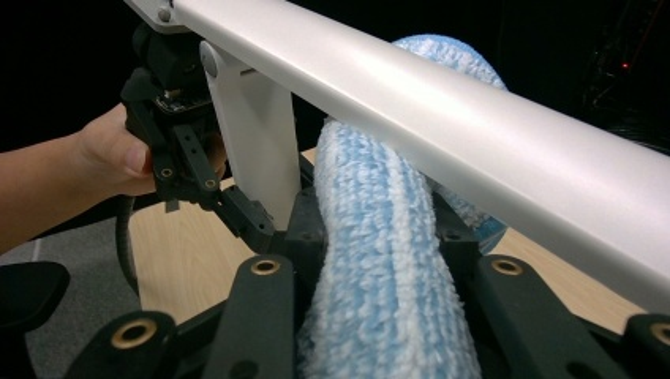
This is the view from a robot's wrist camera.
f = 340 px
- I'd like the distance from the camera to the fluffy blue cloth at (x=387, y=261).
- about 6.8 centimeters
- The post at (x=253, y=135) is how far from the camera?
- about 16.4 centimeters
- Depth of the light bar at (x=441, y=101) from the viewer?
- about 8.1 centimeters
- Depth estimate for the spot at (x=112, y=239), please.
- about 141.5 centimeters
